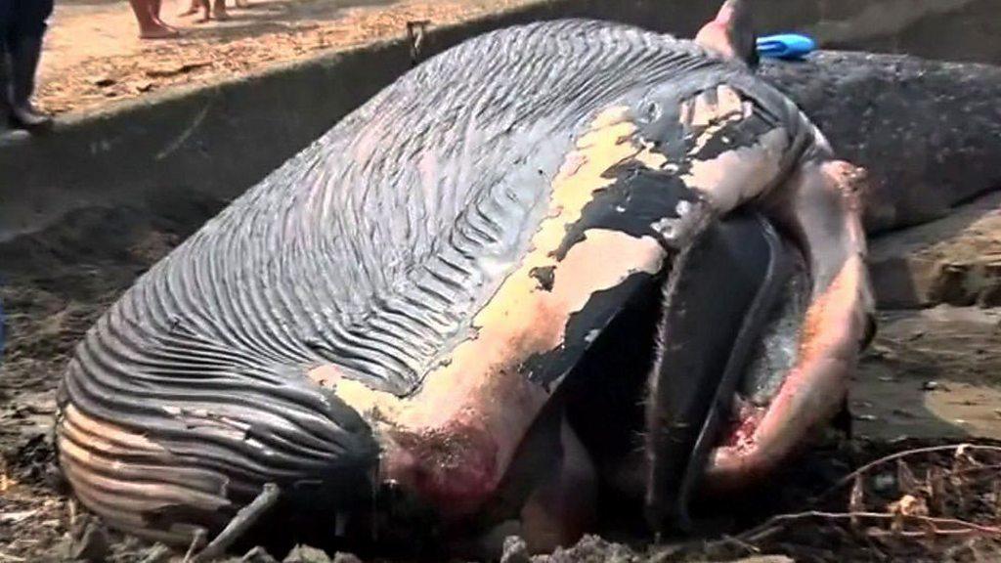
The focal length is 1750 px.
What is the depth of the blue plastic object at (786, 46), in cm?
669.9
